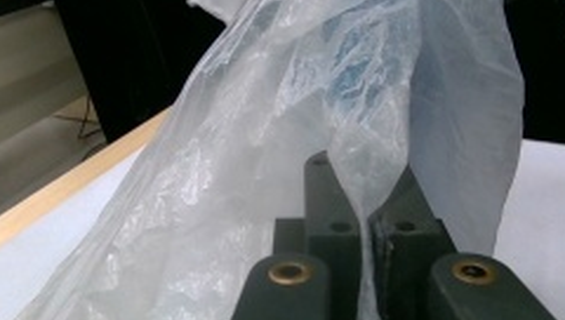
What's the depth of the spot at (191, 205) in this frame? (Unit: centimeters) approx. 16.6 cm
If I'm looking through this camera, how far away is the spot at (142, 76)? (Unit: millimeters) approx. 1608 mm
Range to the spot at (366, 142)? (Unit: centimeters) approx. 10.7 cm
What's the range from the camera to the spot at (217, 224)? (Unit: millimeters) approx. 162 mm
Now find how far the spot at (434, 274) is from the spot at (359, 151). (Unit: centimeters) approx. 3.9 cm
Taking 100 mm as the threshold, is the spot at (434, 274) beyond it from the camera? no
